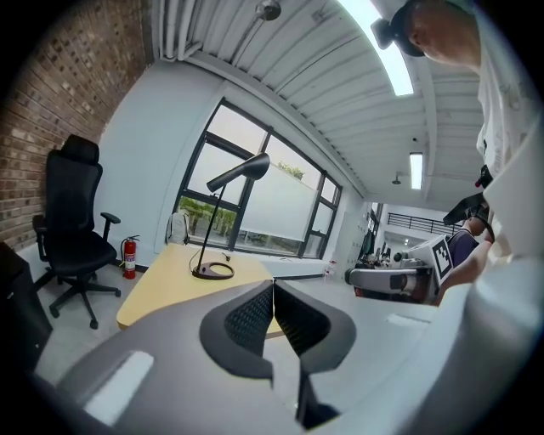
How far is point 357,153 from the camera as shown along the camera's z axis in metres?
2.25

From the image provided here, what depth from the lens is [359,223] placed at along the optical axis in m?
2.94

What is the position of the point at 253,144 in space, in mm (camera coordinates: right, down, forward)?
(-293, -1217, 1924)

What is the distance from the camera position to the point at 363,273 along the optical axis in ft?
0.55

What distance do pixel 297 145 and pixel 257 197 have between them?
1.36m

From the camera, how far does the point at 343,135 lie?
195.4 cm

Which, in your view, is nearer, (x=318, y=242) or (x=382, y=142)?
(x=382, y=142)

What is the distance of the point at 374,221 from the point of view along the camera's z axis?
4597mm

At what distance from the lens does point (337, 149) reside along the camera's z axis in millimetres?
2420

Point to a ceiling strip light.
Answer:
[374,42]

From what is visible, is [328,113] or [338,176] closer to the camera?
[328,113]

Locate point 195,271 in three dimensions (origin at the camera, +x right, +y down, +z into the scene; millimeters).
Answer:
(-313, 220, 458)

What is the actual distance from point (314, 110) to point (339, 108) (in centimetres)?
39.2

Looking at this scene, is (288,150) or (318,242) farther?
(318,242)

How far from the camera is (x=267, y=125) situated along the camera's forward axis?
1.95 metres

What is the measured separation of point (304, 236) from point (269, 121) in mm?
2425

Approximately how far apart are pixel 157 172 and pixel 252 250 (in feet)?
5.80

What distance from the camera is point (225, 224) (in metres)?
1.92
